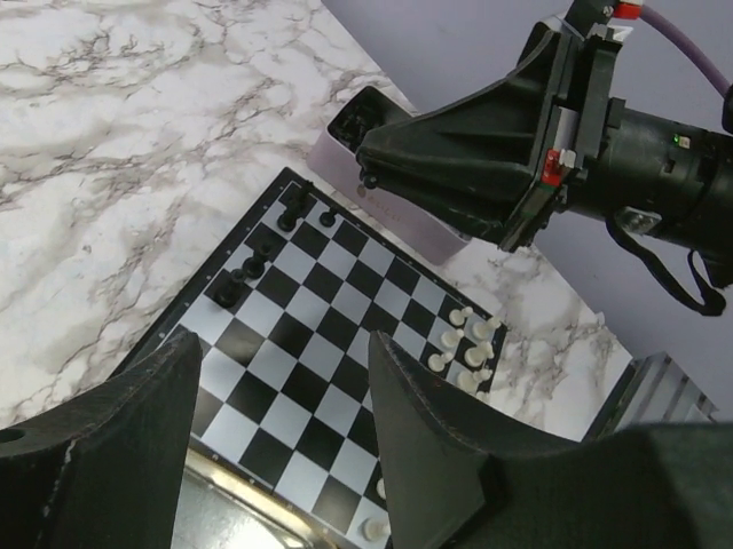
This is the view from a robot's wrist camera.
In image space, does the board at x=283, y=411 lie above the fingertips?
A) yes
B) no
B
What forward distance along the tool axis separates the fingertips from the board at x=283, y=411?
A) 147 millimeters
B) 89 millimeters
B
